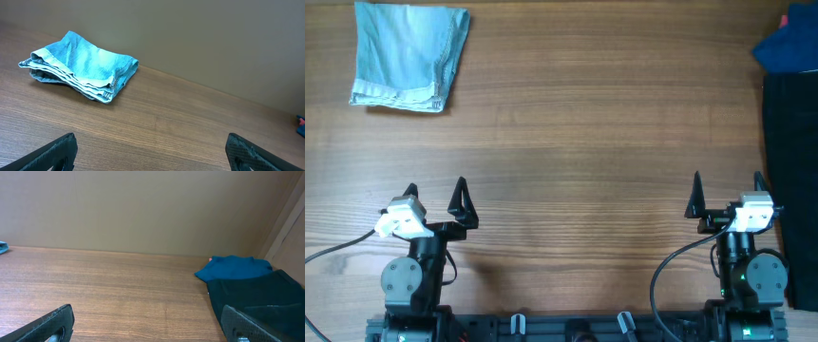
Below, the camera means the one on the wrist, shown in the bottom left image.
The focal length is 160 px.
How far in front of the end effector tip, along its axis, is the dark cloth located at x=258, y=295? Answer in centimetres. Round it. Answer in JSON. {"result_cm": 24}
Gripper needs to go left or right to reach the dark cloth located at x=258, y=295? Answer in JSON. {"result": "right"}
